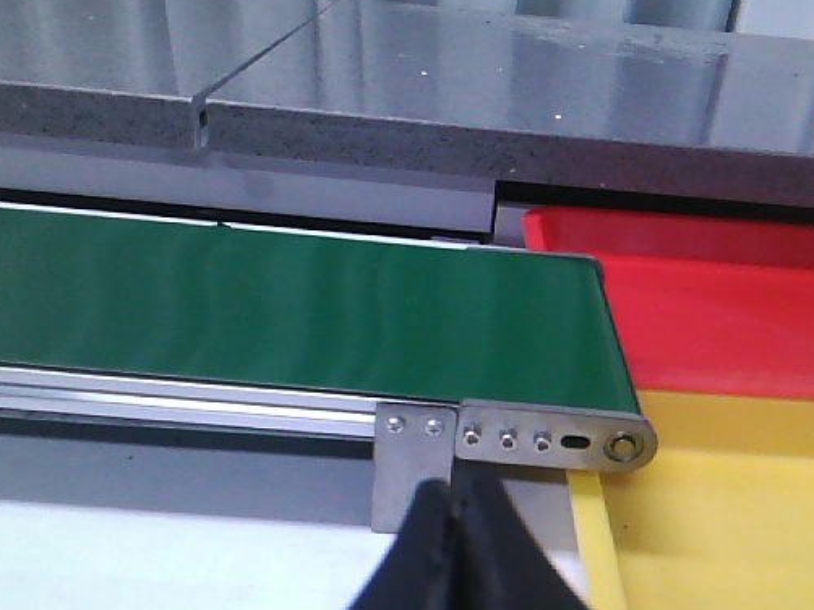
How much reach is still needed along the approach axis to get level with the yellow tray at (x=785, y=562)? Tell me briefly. Something like 0.188 meters.
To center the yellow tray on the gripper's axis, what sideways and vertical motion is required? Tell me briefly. Correction is 0.143 meters to the right and 0.148 meters down.
